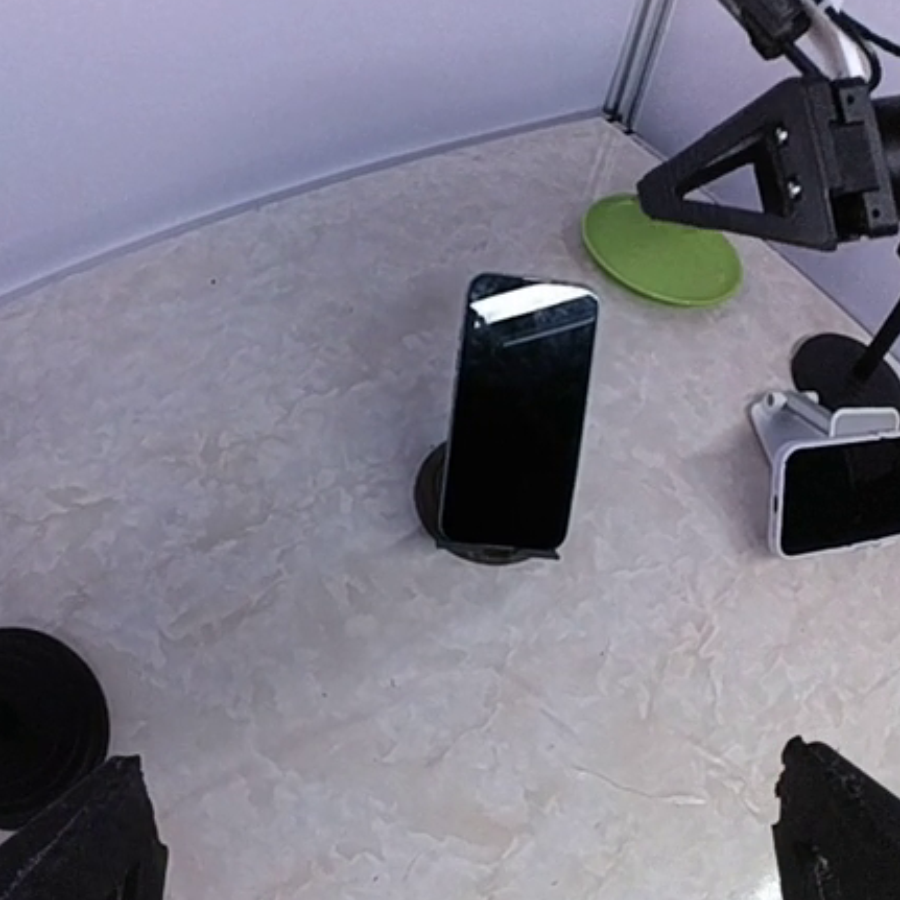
Looking down the gripper's axis, the fingertips are behind the phone seen at (527, 345) by 299 mm.
Compared with the fingertips, the phone seen at (527, 345) sits off to the side by 36 mm right.
